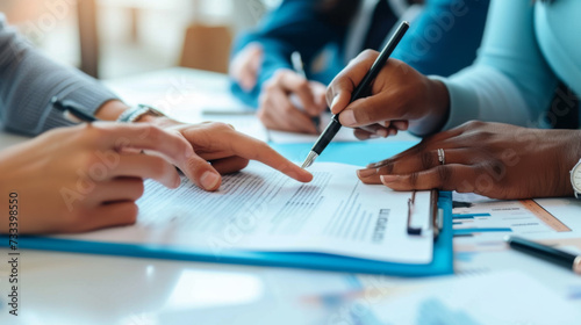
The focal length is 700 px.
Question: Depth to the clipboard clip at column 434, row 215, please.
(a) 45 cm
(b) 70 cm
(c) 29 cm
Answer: a

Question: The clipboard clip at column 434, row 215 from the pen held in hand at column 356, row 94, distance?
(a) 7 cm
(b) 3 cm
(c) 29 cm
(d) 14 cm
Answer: d

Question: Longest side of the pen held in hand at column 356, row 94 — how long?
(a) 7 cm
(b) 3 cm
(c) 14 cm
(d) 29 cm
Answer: c

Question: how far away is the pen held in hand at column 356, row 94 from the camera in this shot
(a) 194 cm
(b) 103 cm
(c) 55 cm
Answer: c

